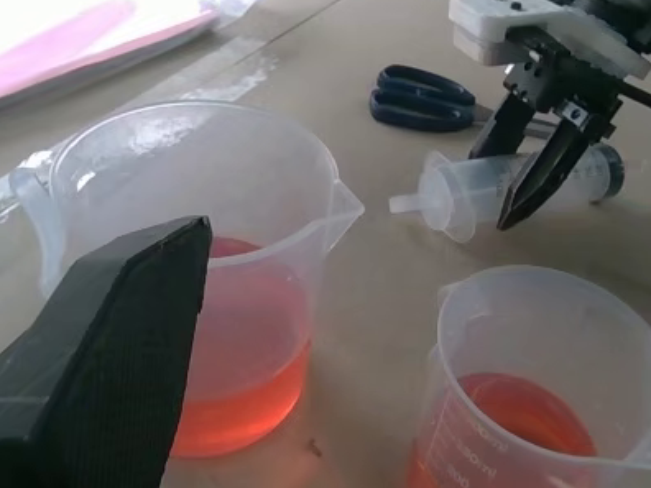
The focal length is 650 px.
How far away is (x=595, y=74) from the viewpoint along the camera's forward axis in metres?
0.318

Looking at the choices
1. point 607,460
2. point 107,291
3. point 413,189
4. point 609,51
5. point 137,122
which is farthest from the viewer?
point 413,189

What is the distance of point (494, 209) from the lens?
0.355 m

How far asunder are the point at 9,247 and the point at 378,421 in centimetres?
20.1

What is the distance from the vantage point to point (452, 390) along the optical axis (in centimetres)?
18.9

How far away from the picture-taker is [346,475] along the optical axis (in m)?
0.261

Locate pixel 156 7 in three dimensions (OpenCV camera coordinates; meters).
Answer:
(-0.130, -0.185, 0.520)

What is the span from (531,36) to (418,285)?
0.138m

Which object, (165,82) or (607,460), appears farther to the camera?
(165,82)

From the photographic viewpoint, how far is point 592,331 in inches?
8.80

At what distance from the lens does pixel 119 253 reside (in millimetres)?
82

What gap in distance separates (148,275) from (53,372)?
18 millimetres

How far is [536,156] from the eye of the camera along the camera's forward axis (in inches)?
13.59

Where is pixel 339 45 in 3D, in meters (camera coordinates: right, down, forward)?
(0.014, -0.173, 0.569)

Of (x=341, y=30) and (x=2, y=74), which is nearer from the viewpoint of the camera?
(x=2, y=74)

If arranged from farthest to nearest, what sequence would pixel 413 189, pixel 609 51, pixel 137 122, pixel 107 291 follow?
pixel 413 189 > pixel 609 51 > pixel 137 122 > pixel 107 291

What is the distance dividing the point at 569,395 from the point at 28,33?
44.2 cm

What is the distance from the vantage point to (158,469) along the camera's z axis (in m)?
0.081

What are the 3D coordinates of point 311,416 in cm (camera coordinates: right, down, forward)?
(-0.5, 7.1, 27.9)

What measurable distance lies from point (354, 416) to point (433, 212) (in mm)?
128

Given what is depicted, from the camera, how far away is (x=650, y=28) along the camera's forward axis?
33.0 centimetres

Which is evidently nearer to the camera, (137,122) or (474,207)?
(137,122)

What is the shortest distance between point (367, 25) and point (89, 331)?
573 millimetres
